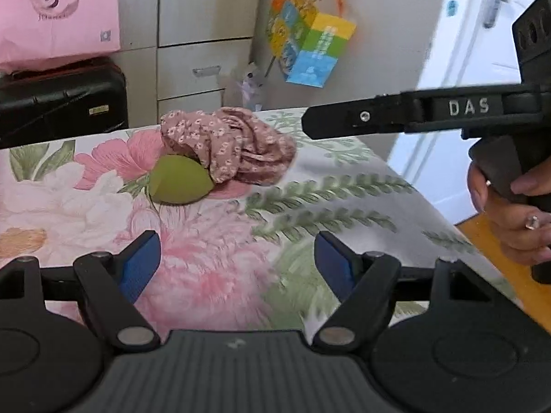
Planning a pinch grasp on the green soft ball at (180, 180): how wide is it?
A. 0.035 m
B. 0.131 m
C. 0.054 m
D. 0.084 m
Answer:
C.
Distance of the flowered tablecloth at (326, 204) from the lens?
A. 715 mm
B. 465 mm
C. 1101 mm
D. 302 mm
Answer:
D.
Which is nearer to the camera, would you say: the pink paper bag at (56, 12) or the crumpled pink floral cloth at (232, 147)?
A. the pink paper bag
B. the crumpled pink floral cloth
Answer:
B.
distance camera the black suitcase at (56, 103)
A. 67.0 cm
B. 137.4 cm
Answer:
A.
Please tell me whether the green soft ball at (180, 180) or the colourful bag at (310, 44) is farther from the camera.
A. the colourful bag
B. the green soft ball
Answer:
A.
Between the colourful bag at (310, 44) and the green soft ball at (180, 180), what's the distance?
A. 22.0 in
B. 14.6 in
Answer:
A.
